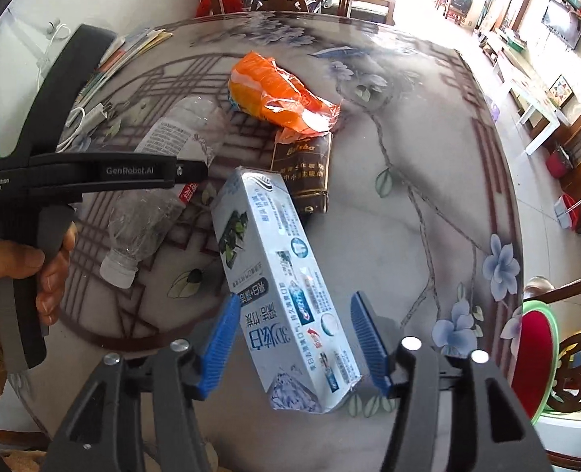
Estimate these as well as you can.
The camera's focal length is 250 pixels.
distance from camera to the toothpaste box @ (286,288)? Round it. 13 centimeters
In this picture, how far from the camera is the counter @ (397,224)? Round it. 19 centimeters
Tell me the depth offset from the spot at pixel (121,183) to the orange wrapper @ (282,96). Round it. 7 centimeters
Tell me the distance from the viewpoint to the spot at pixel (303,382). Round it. 11 centimeters
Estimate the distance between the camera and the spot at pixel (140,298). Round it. 18 centimeters
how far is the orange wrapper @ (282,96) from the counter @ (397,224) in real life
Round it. 14 centimeters
